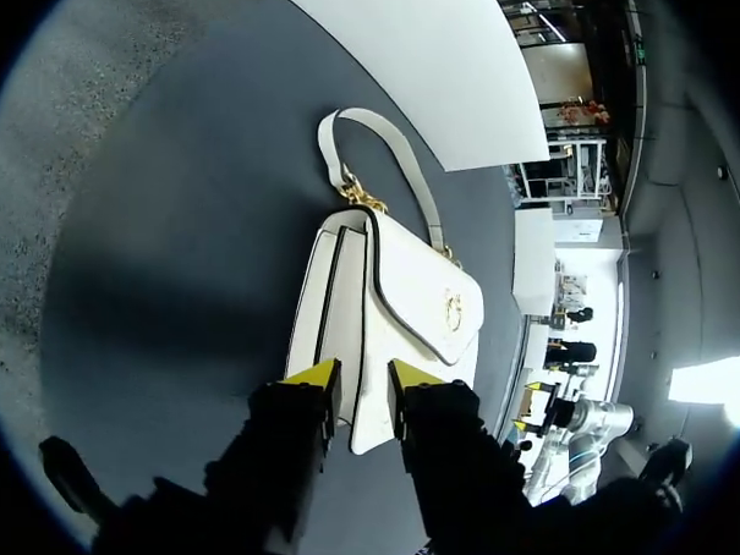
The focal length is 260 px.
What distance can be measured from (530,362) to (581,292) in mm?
4394

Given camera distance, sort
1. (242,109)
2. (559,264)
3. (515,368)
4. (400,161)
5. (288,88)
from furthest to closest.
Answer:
(559,264)
(515,368)
(400,161)
(288,88)
(242,109)

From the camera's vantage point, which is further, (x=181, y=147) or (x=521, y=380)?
(x=521, y=380)

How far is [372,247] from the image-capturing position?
5.07 inches

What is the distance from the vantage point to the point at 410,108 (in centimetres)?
22.8

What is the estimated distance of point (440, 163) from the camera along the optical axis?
30.4 centimetres

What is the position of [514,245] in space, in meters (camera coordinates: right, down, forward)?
(0.498, -0.108, 0.790)

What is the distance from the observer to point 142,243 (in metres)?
0.088

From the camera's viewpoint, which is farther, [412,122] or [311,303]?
[412,122]

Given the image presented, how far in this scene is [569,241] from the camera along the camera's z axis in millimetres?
4048

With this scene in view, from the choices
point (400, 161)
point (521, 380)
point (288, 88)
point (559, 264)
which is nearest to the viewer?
point (288, 88)

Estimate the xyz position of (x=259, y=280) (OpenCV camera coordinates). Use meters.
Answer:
(-0.064, 0.002, 0.142)

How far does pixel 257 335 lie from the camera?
0.141 metres

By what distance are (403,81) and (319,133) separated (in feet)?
0.380

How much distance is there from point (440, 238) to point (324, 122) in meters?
0.185

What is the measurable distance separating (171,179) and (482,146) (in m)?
0.295

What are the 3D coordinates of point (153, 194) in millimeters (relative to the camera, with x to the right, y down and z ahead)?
(-107, -40, 90)

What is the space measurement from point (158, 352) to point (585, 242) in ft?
19.163

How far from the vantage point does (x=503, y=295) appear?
64.9 cm

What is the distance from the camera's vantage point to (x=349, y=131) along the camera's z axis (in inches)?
7.49

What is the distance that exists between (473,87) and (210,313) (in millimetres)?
274

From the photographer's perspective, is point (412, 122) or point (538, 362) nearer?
point (412, 122)

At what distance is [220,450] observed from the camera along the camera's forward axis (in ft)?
0.377
